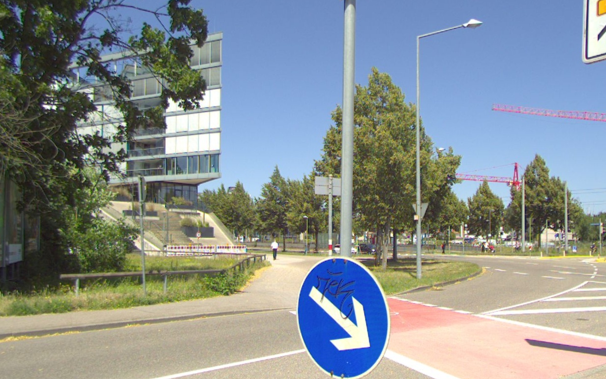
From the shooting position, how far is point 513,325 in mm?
8301

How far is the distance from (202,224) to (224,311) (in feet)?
156

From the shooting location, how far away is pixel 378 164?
24842mm

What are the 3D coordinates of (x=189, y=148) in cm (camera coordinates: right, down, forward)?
(-1603, -551, 6882)

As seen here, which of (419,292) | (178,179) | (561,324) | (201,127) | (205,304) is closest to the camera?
(561,324)

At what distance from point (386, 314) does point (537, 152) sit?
78.4 metres

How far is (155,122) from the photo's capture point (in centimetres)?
1643

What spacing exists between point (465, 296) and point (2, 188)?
535 inches

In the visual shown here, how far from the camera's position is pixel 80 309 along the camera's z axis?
32.6ft

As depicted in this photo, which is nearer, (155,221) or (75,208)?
(75,208)

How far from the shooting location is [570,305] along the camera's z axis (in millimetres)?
10855

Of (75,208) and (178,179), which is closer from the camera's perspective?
(75,208)

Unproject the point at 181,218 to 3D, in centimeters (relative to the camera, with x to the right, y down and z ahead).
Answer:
(-1389, 327, 5520)

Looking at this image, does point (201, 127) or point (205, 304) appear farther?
point (201, 127)

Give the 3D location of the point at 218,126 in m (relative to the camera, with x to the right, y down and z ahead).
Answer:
(-11.59, -8.14, 66.79)

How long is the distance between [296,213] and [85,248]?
44.4 metres

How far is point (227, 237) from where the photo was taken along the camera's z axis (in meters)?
58.1

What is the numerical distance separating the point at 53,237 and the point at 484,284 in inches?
812

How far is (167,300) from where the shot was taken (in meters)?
11.4

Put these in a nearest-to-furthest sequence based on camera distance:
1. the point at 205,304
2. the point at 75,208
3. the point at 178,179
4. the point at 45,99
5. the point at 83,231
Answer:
the point at 205,304 → the point at 45,99 → the point at 83,231 → the point at 75,208 → the point at 178,179

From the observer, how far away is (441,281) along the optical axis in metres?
18.1

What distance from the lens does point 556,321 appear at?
8.73 metres

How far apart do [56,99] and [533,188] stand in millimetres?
75896
